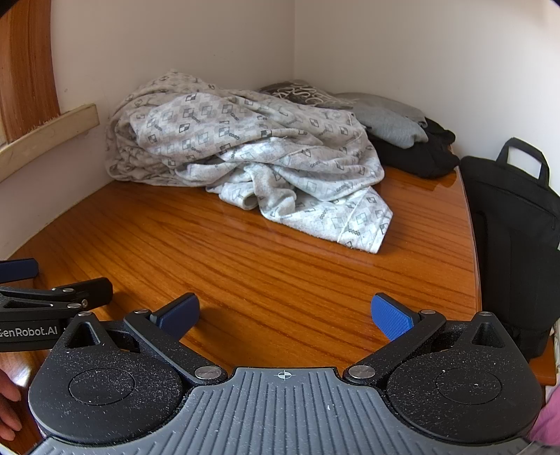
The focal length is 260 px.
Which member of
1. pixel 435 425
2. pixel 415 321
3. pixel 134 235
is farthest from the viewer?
pixel 134 235

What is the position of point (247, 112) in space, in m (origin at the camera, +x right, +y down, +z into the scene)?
(-0.036, -0.108, 0.223)

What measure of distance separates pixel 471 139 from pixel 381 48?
297mm

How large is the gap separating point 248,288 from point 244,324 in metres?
0.027

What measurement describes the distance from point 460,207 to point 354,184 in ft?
0.430

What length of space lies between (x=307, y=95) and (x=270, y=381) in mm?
491

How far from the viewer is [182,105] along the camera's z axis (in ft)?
0.664

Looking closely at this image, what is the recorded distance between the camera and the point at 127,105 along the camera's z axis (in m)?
0.229

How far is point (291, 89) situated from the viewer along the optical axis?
0.468 meters

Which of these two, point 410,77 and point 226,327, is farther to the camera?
point 410,77

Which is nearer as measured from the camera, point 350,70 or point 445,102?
point 445,102

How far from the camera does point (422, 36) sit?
0.397 meters

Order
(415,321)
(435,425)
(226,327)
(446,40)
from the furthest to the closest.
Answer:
(446,40) → (226,327) → (415,321) → (435,425)

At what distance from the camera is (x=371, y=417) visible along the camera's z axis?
0.129 feet

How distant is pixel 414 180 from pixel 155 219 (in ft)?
0.930

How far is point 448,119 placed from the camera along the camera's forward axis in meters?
0.475

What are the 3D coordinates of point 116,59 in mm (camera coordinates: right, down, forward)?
(-221, -219, 228)

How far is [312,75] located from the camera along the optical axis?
0.582m

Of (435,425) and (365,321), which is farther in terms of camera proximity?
(365,321)

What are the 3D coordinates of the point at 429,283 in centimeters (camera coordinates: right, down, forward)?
(10.1, 3.9, 16.1)

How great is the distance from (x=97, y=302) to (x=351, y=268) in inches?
6.81

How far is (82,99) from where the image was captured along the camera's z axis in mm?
212

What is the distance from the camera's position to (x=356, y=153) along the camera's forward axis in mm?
268
